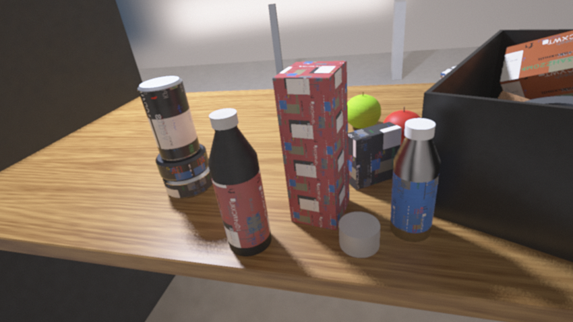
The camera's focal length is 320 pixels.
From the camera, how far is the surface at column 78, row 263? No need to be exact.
around 0.93m
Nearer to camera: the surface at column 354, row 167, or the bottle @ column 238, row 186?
the bottle @ column 238, row 186
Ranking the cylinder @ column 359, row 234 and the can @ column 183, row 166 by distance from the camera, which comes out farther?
the can
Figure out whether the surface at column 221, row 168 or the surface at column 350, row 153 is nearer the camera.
the surface at column 221, row 168
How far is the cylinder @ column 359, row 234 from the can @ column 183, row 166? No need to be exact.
around 0.29m
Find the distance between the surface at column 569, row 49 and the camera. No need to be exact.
around 0.48m
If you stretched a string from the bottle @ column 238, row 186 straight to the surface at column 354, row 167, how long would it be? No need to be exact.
around 0.21m
